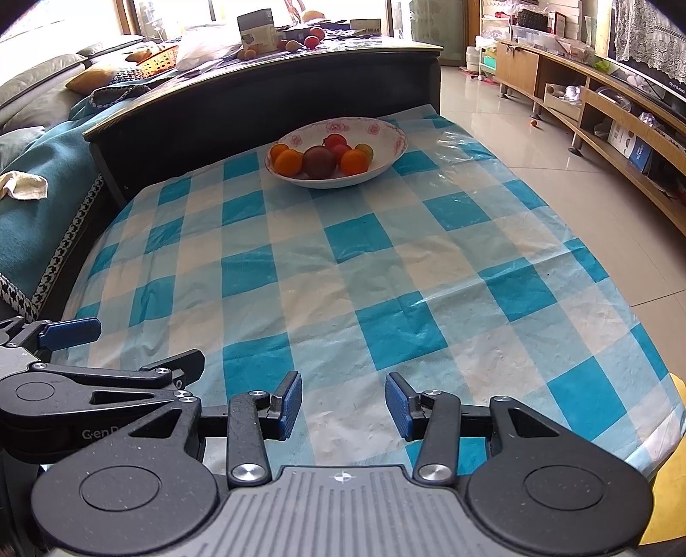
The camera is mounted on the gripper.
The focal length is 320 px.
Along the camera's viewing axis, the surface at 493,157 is 373 millimetres out.
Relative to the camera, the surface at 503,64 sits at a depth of 1245 millimetres.
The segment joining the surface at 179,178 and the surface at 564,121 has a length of 1388 millimetres.
